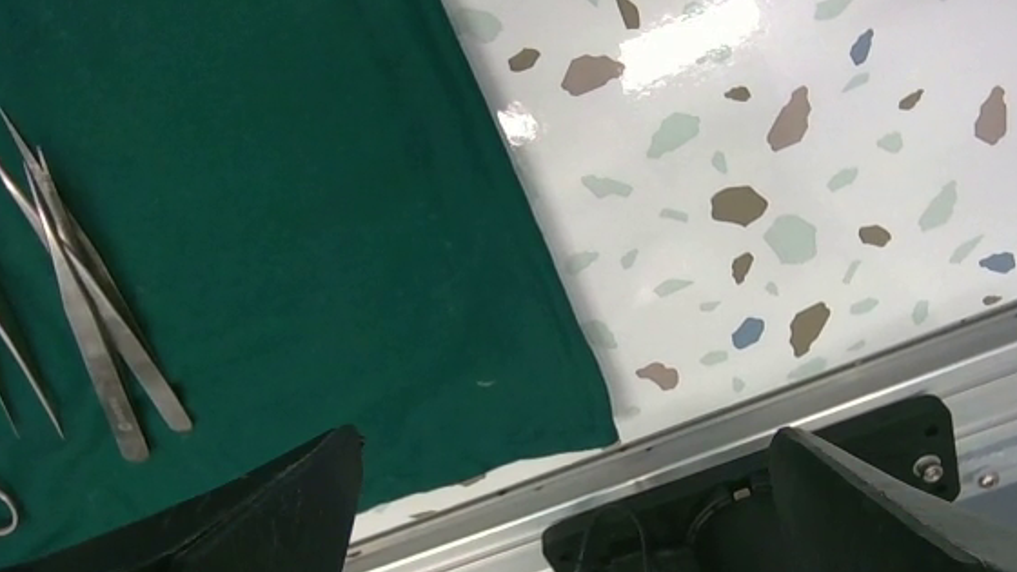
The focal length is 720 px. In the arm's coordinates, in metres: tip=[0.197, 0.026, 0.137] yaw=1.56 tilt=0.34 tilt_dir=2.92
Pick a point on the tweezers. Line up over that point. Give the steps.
Tweezers: at (91, 298)
Spot straight below the gripper: (543, 224)
Error right in the image ≈ -0.165 m
Error up in the image ≈ -0.021 m
Image right, in the arm's axes = (cos(yaw), sin(yaw)) = (cos(1.56), sin(1.56)) = (0.011, 1.000)
Image up, in the arm's axes = (-sin(yaw), cos(yaw)) = (-1.000, 0.011)
Move = error right * image right + error up * image up = -0.165 * (0.011, 1.000) + (-0.021) * (-1.000, 0.011) = (0.019, -0.165) m
Goal = tip + move = (0.197, 0.026) + (0.019, -0.165) = (0.216, -0.139) m
Length of the move = sqrt(0.019^2 + (-0.165)^2) = 0.166 m
Lined up before the move (within 0.02 m)? 0.166 >= 0.02, so no
